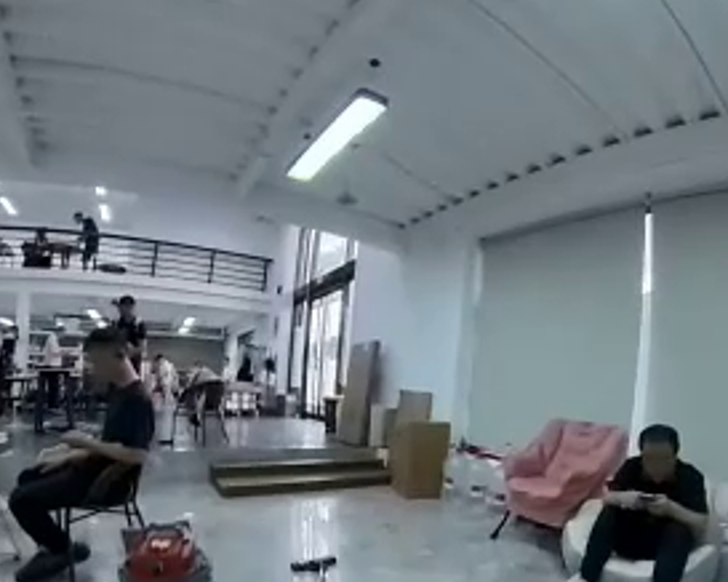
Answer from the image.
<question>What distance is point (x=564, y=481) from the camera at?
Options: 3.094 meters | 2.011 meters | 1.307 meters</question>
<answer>2.011 meters</answer>
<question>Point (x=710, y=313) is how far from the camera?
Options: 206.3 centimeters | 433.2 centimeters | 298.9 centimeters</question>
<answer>206.3 centimeters</answer>
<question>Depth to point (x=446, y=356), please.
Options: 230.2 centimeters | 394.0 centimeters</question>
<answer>394.0 centimeters</answer>
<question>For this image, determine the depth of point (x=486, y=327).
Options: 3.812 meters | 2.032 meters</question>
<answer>3.812 meters</answer>
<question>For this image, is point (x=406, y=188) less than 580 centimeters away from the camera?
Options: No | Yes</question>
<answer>Yes</answer>
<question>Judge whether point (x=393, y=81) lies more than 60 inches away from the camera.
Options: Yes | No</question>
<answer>Yes</answer>
